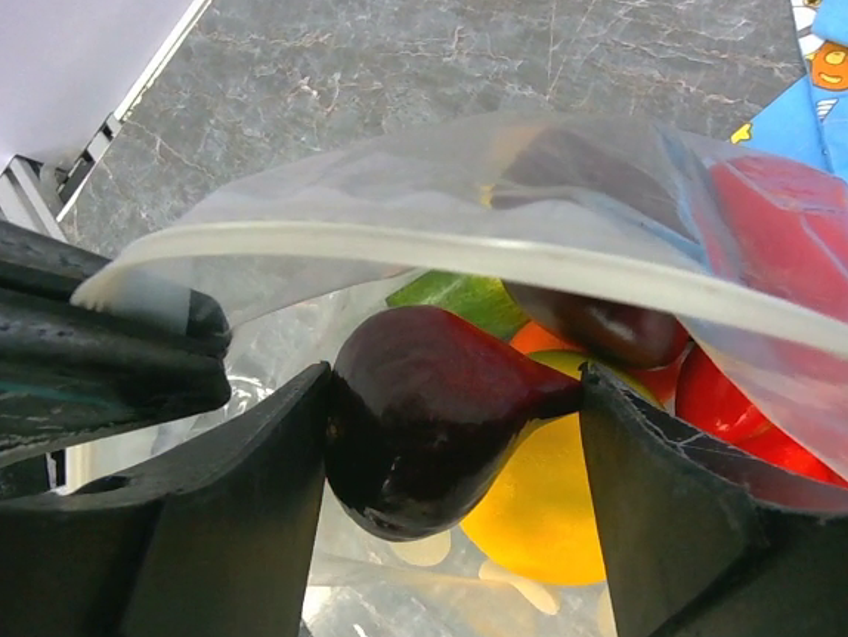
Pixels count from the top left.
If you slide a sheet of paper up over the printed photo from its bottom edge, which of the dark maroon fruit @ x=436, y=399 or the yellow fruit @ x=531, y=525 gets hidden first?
The yellow fruit
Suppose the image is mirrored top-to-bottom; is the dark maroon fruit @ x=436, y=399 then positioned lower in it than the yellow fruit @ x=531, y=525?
Yes
